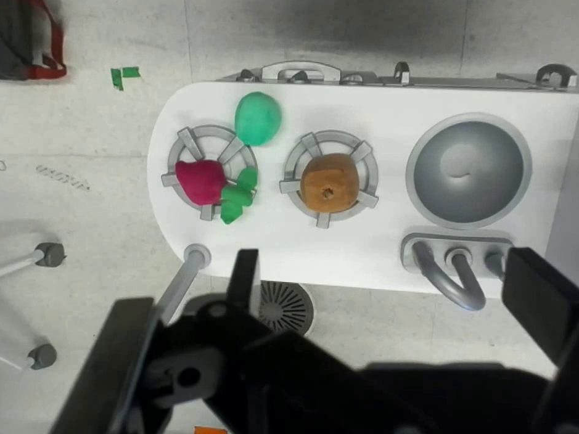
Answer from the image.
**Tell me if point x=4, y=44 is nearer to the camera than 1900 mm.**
yep

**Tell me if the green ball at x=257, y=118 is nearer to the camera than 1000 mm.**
yep

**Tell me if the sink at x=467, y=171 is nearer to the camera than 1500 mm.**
yep

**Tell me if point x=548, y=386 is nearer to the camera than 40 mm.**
nope

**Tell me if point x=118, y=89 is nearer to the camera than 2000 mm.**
yep

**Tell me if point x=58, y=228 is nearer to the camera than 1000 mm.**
nope

